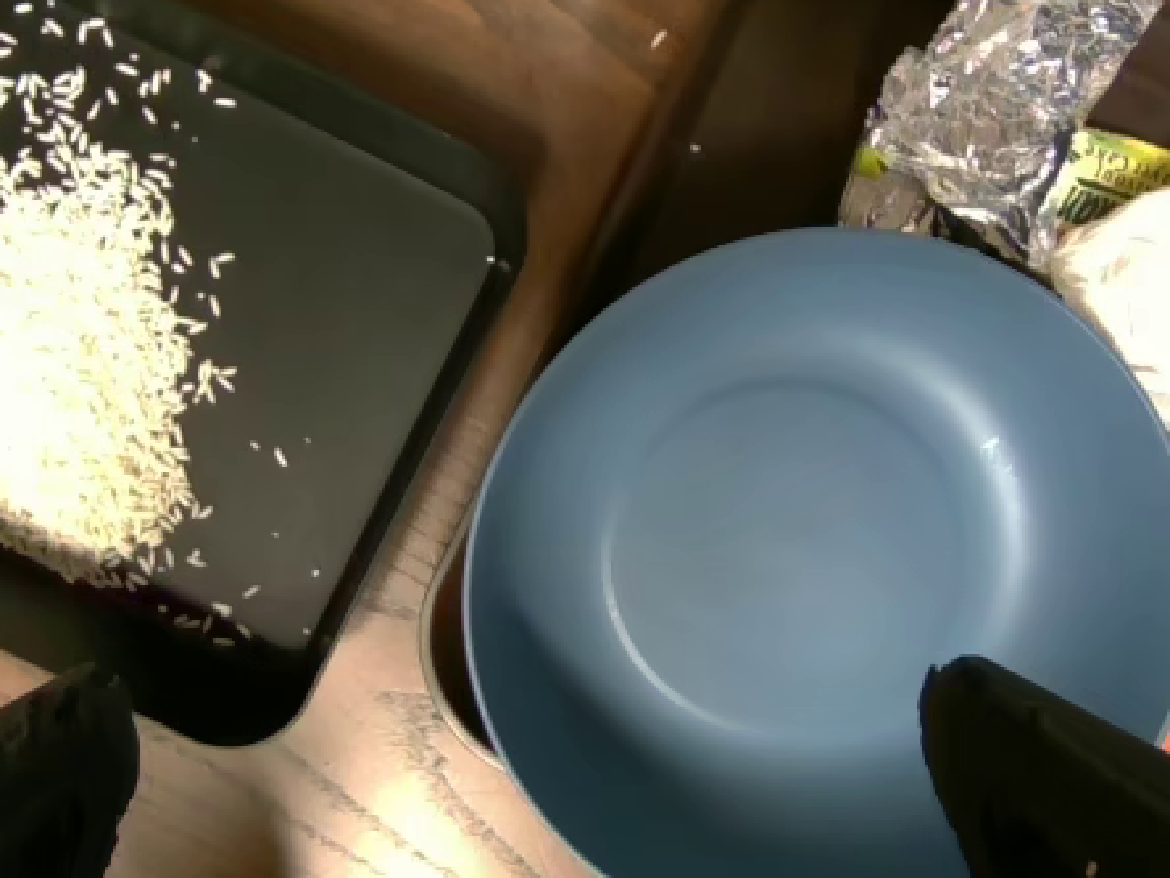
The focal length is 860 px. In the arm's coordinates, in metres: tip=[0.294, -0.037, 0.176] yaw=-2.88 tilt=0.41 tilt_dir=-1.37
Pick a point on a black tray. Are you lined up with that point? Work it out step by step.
Black tray: pixel (362, 209)
Going straight down, the gripper lands at: (504, 505)
Offset right in the picture ~ -0.046 m
Offset up in the picture ~ 0.088 m
Picture right, in the arm's axes = (cos(yaw), sin(yaw)) = (cos(-2.88), sin(-2.88)) = (-0.966, -0.259)
Picture up, in the arm's axes = (-sin(yaw), cos(yaw)) = (0.259, -0.966)
Move = offset right * picture right + offset up * picture up = -0.046 * (-0.966, -0.259) + 0.088 * (0.259, -0.966) = (0.067, -0.073) m
New position = tip + move = (0.294, -0.037) + (0.067, -0.073) = (0.361, -0.110) m
Length of the move = sqrt(0.067**2 + (-0.073)**2) = 0.099 m
Lined up (within 0.02 m)? 0.099 >= 0.02, so no
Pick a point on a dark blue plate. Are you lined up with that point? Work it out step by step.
Dark blue plate: pixel (836, 483)
Going straight down, the gripper lands at: (504, 505)
Offset right in the picture ~ 0.107 m
Offset up in the picture ~ 0.002 m
Picture right, in the arm's axes = (cos(yaw), sin(yaw)) = (cos(-2.88), sin(-2.88)) = (-0.966, -0.259)
Picture up, in the arm's axes = (-sin(yaw), cos(yaw)) = (0.259, -0.966)
Move = offset right * picture right + offset up * picture up = 0.107 * (-0.966, -0.259) + 0.002 * (0.259, -0.966) = (-0.103, -0.030) m
New position = tip + move = (0.294, -0.037) + (-0.103, -0.030) = (0.191, -0.067) m
Length of the move = sqrt((-0.103)**2 + (-0.030)**2) = 0.107 m
Lined up (within 0.02 m)? 0.107 >= 0.02, so no
